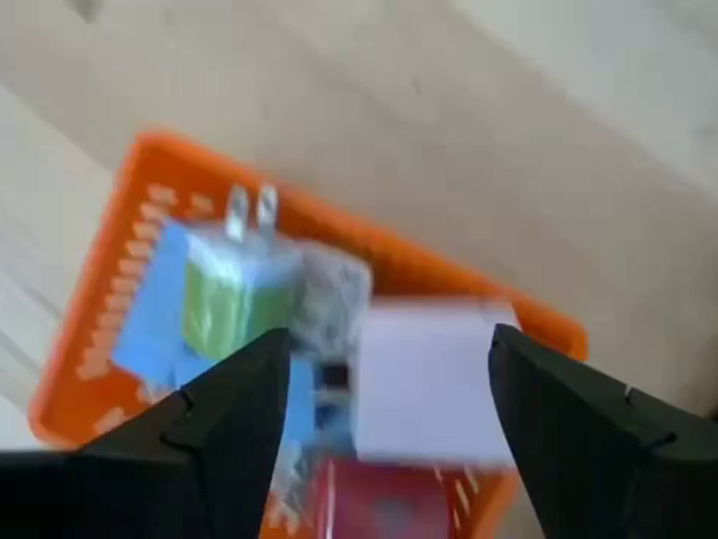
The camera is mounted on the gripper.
deeper of the pale blurred block located at [425, 373] and the orange bin located at [111, 306]: orange bin
depth to pixel [72, 59] (cm): 20.8
foreground pick, pixel [286, 508] vs pixel [494, 431]: pixel [494, 431]
viewer distance to the light green charger adapter located at [231, 285] (cm): 13.8
pixel [450, 202] distance to camera (cm): 19.7
camera depth of pixel [661, 267] (cm): 19.1
pixel [534, 277] camera range (cm): 19.6
pixel [77, 358] distance to camera (cm): 16.3
